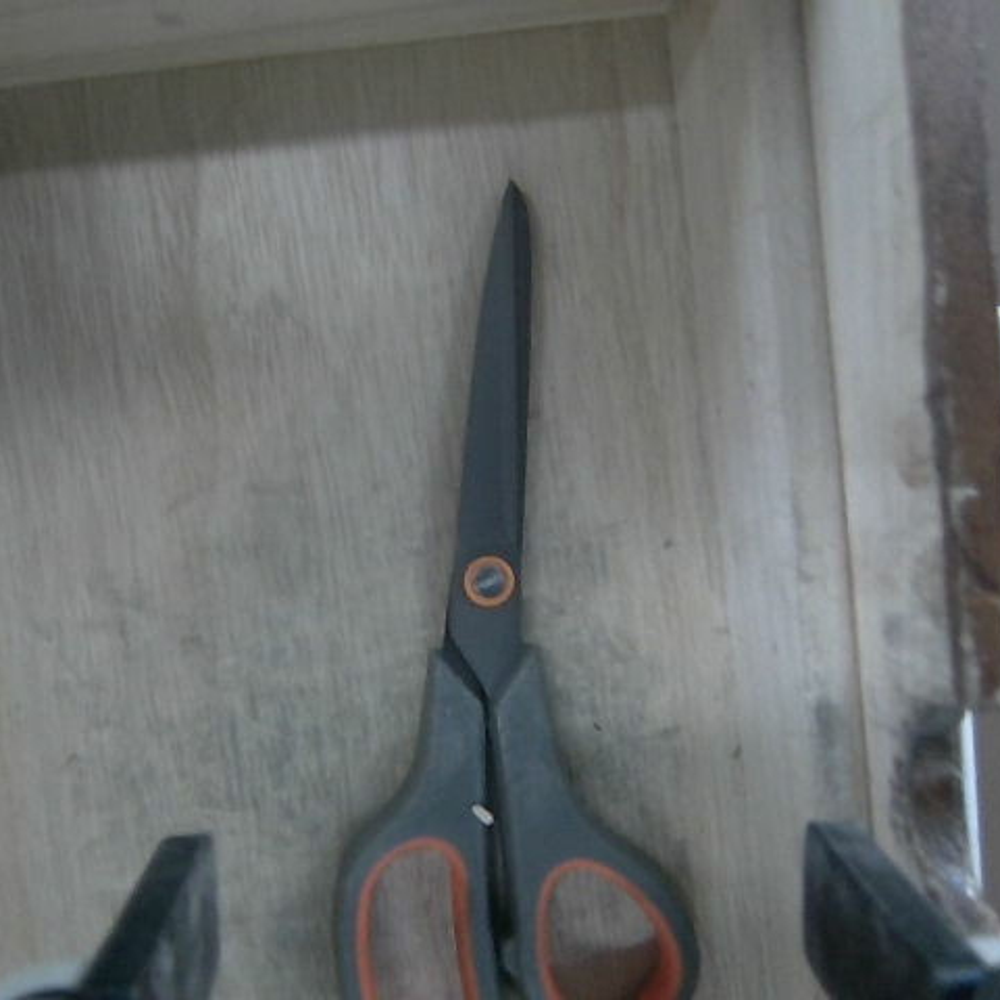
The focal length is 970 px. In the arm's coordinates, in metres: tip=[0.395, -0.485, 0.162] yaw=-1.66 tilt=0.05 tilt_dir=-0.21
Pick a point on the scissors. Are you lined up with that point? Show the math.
Scissors: at (484, 801)
Spot straight below the gripper: (490, 775)
Gap right in the picture ≈ -0.002 m
Gap up in the picture ≈ -0.005 m
Picture right, in the arm's axes = (cos(yaw), sin(yaw)) = (cos(-1.66), sin(-1.66)) = (-0.089, -0.996)
Picture up, in the arm's axes = (-sin(yaw), cos(yaw)) = (0.996, -0.089)
Move = gap right × picture right + gap up × picture up = -0.002 × (-0.089, -0.996) + (-0.005) × (0.996, -0.089) = (-0.005, 0.002) m
Goal = tip + move = (0.395, -0.485) + (-0.005, 0.002) = (0.390, -0.483) m
Length of the move = √((-0.005)² + 0.002²) = 0.005 m
Lined up (within 0.02 m)? 0.005 < 0.02, so yes
